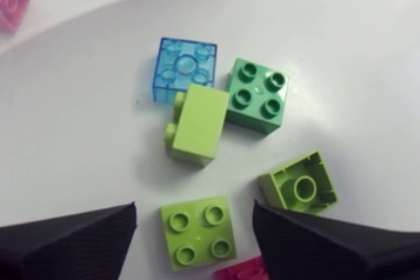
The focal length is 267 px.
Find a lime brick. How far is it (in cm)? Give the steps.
Location: (199, 234)
Edge pixels: (165, 239), (232, 226)
Span in pixels = sqrt((232 - 165)^2 + (239 - 226)^2) = 68 px
Real span ≈ 3.2 cm
Depth = focal length * real span / span in pixels = 267 * 3.2 / 68 = 12.6 cm
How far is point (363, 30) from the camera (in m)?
0.180
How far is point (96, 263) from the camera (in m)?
0.073
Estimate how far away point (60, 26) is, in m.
0.155
